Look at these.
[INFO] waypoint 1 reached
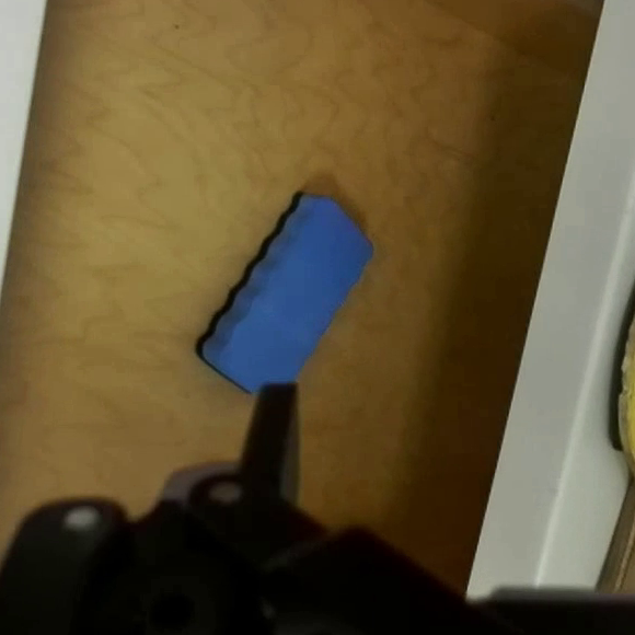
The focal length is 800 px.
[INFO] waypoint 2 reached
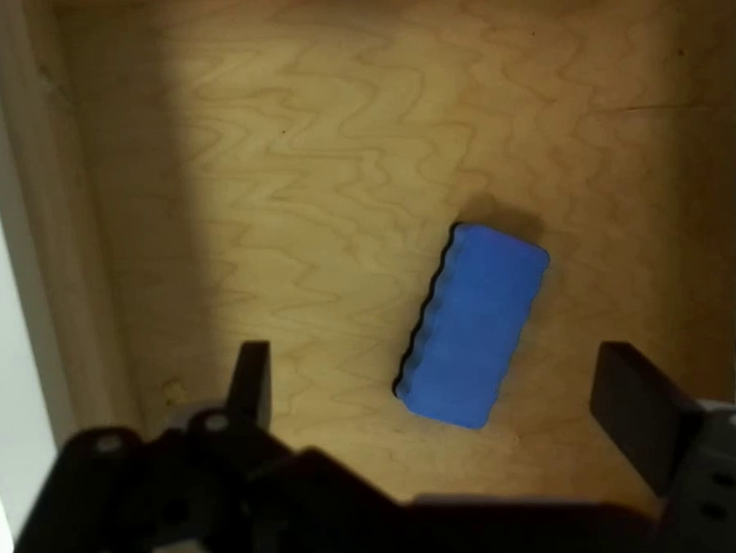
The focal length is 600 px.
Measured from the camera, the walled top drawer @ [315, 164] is 31.1 cm away.
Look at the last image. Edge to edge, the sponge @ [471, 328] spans 5.6 cm.
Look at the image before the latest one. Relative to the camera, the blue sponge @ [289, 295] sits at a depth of 41.7 cm.
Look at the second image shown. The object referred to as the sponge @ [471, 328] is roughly 10.7 cm long.
